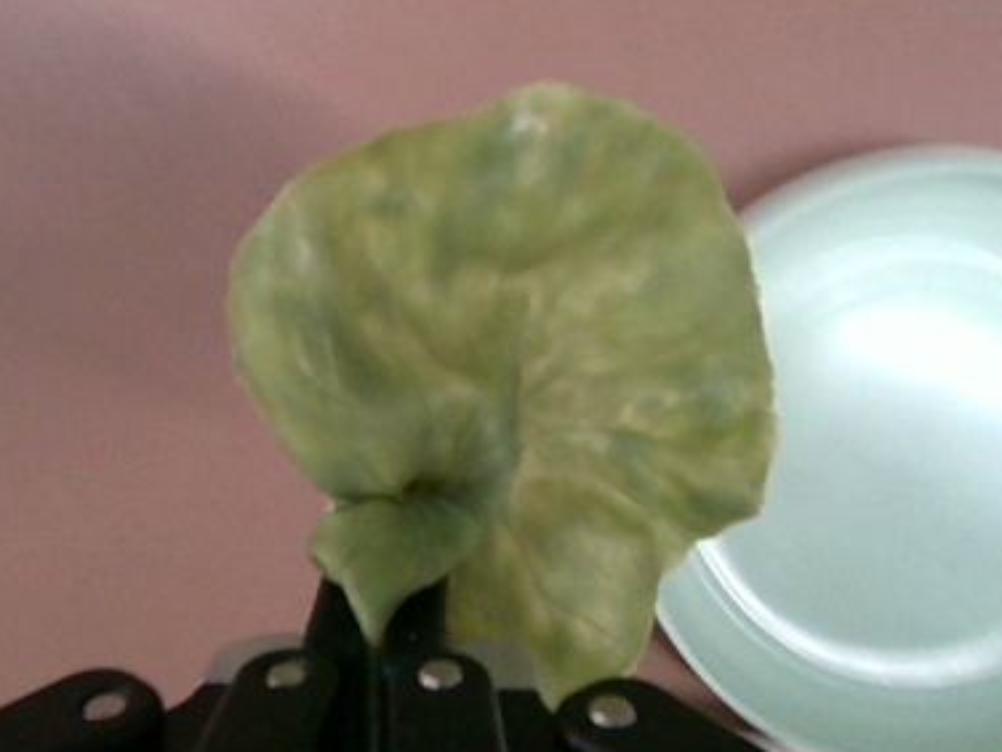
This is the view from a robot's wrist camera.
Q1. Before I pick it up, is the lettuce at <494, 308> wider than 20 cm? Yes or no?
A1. No

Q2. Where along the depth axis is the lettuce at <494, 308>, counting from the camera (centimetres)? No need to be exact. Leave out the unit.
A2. 14

